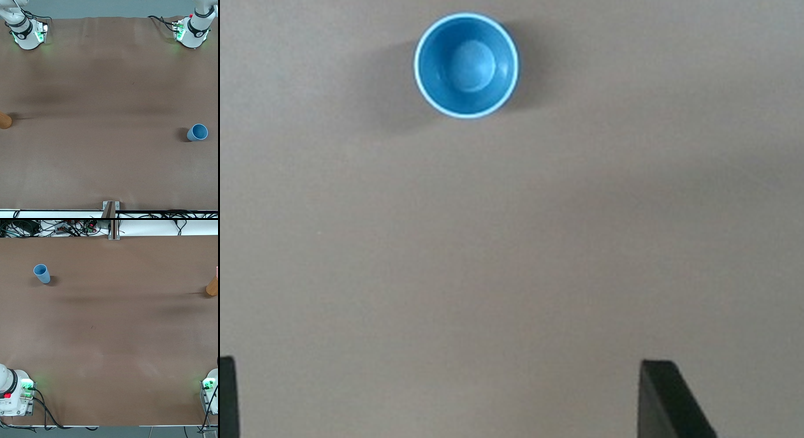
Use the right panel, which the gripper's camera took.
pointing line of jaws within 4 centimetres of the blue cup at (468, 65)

no

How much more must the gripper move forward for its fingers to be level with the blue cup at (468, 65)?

About 43.2 centimetres, forward only.

